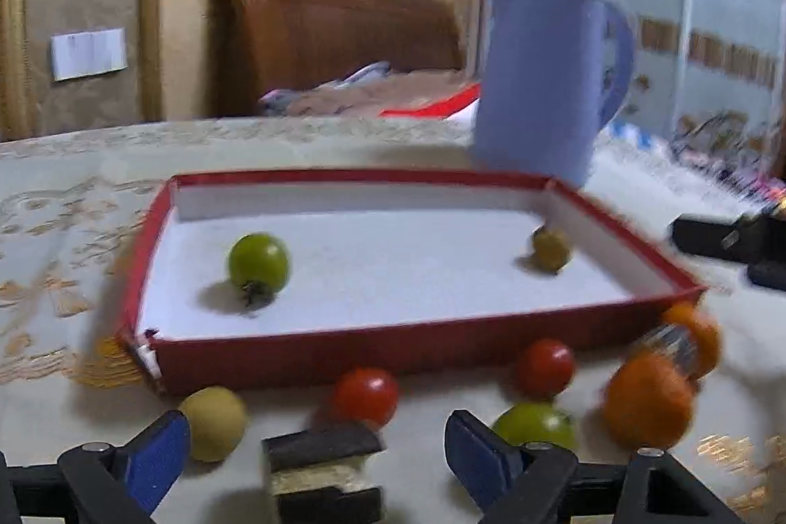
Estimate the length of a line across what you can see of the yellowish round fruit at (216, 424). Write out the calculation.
Actual size: about 2.7 cm
Endpoints: (207, 388), (226, 459)
Size in the image = sqrt((226 - 207)^2 + (459 - 388)^2) = 73 px
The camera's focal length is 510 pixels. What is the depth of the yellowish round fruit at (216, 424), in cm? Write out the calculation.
Depth = focal length * actual size / size in the image = 510 * 2.7 / 73 = 18.9 cm
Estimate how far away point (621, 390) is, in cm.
18.8
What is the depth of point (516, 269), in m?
0.320
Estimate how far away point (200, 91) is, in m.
1.224
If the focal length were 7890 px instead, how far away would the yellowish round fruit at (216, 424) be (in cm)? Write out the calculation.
Depth = focal length * actual size / size in the image = 7890 * 2.7 / 73 = 291.8 cm
